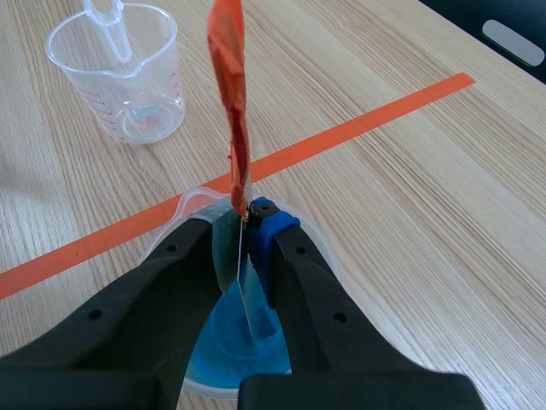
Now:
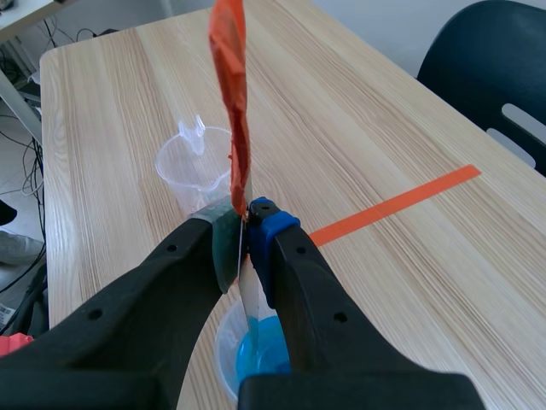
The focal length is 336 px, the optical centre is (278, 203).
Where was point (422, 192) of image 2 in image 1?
[410, 103]
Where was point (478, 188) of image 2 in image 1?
[473, 97]
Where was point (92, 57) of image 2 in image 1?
out of view
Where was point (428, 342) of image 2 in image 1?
[432, 275]
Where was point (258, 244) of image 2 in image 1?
on the gripper
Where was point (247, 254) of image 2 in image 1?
moved
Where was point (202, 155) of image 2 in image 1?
[124, 49]
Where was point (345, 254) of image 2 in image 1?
[321, 176]
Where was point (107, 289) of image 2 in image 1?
on the gripper
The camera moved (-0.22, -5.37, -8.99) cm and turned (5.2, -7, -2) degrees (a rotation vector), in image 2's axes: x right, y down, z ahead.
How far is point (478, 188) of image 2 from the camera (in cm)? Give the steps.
Same point in image 1: (473, 97)
Lens distortion: small
Corrected for the turn = (473, 97) rotated by (-5.2, 7, 2) degrees = (530, 130)
Disparity in y = 130 - 188 = -58 px
Pixels from centre = 130 - 203 = -73 px
Depth = (focal length * move down - pixels from centre * move ahead) / disparity = (336 * (-5.37) - (-73) * (-8.99)) / (-58) = (-1804.32 - 656.27) / (-58) = -2460.59 / (-58) = 42.4 cm
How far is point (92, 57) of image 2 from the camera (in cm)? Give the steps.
Same point in image 1: out of view, so can't triangulate
Depth by eye: about 68.1 cm
